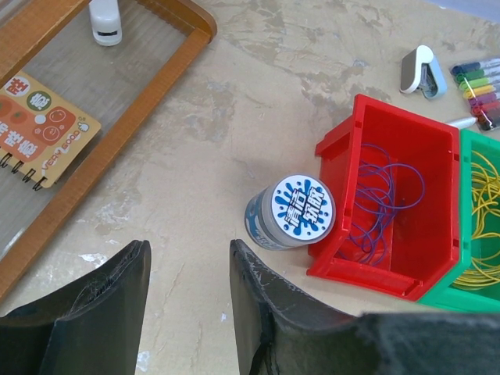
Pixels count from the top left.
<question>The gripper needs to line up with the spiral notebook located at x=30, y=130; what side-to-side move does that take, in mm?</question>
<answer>154 mm left to line up with the spiral notebook located at x=30, y=130.</answer>
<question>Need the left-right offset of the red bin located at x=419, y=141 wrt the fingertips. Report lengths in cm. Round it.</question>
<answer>Probably 24 cm right.</answer>
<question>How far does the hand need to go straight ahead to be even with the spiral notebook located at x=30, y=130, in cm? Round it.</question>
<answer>It's 17 cm.</answer>
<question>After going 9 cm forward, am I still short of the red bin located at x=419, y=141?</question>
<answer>Yes</answer>
